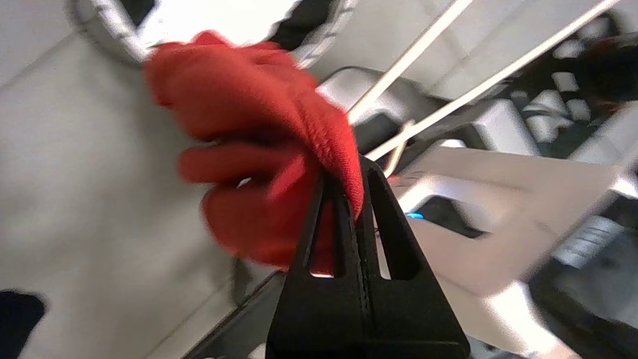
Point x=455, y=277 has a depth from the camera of 26.0 cm.
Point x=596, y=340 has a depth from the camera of 19.7 cm.
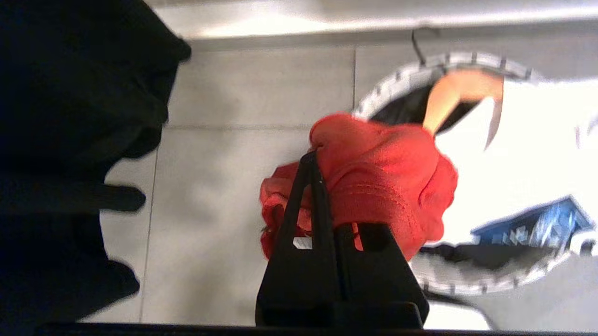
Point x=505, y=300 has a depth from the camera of 74.4 cm.
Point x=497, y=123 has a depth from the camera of 46.0 cm.
